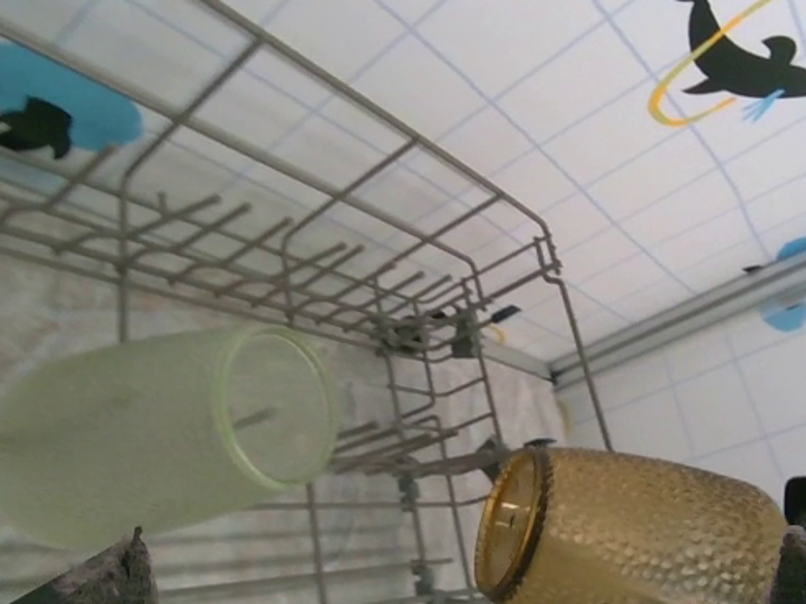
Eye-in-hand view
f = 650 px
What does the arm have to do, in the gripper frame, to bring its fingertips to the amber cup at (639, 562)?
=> Right 4.9 cm, down 6.0 cm and forward 6.1 cm.
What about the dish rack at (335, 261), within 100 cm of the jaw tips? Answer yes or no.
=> Yes.
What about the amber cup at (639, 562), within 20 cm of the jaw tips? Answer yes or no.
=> Yes.
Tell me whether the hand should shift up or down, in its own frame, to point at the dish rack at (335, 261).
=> Down.
